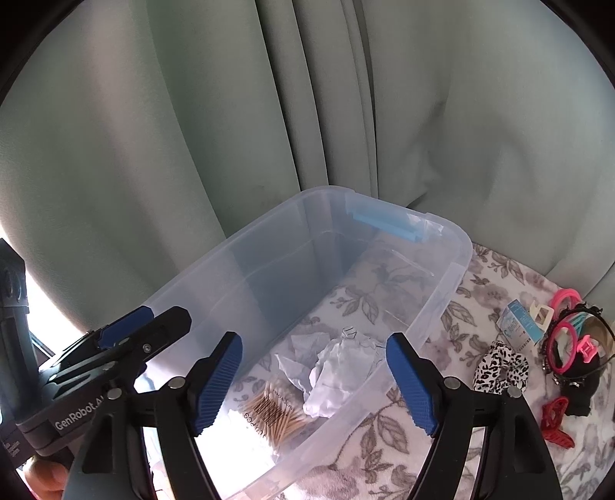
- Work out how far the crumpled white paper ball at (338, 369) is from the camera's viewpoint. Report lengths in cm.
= 20.4
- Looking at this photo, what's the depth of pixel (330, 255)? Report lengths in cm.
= 33.0
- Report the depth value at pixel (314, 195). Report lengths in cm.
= 27.3
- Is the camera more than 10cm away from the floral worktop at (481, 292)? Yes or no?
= yes
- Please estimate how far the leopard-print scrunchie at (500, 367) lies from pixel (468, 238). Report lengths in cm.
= 14.8
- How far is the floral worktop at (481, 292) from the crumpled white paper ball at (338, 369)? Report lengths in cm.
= 25.4
